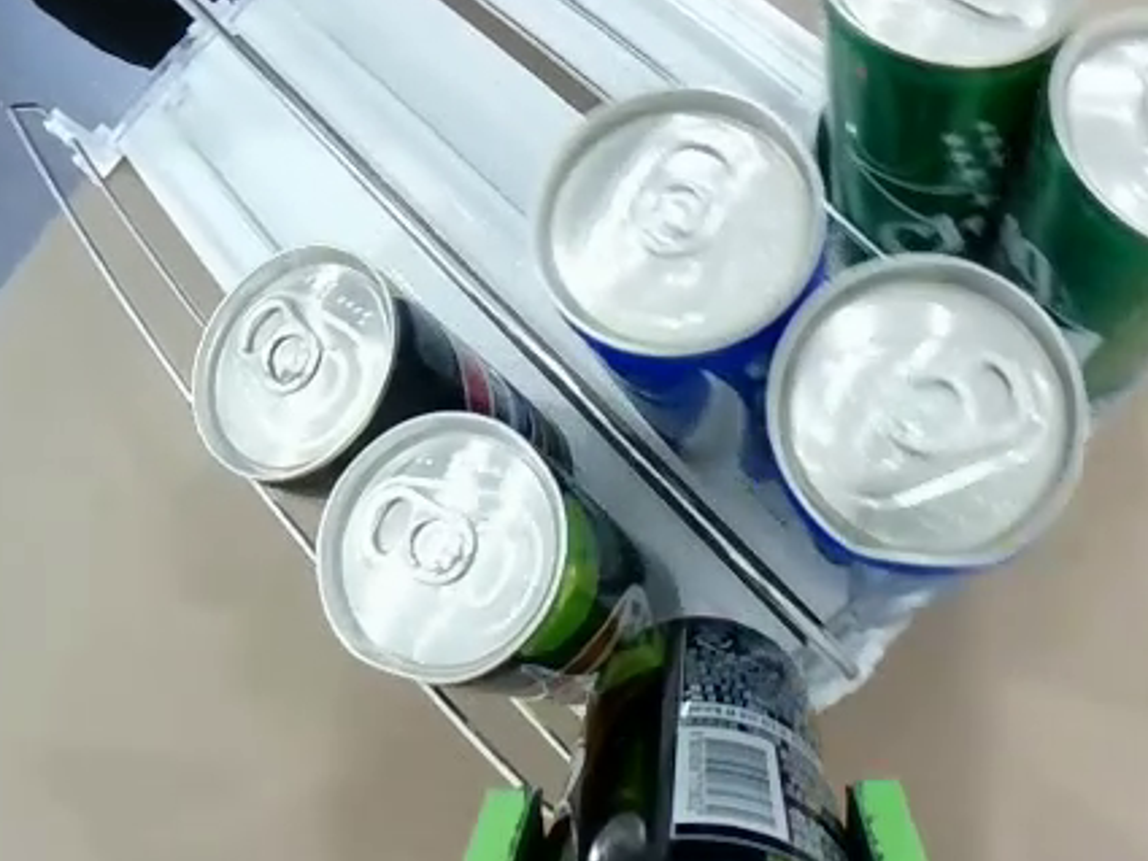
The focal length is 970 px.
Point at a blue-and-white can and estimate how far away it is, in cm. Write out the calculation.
Pixel: (679, 236)
Edges: (584, 335), (810, 151)
Size in pixels = sqrt((810 - 584)**2 + (335 - 151)**2) = 291 px
Actual size ~ 5.1 cm
Depth = focal length * actual size / size in pixels = 970 * 5.1 / 291 = 17.0 cm
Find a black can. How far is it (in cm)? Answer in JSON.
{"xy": [320, 357], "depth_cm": 18.9}
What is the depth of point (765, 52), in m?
0.310
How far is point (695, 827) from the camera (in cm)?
11.7
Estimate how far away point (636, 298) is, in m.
0.162
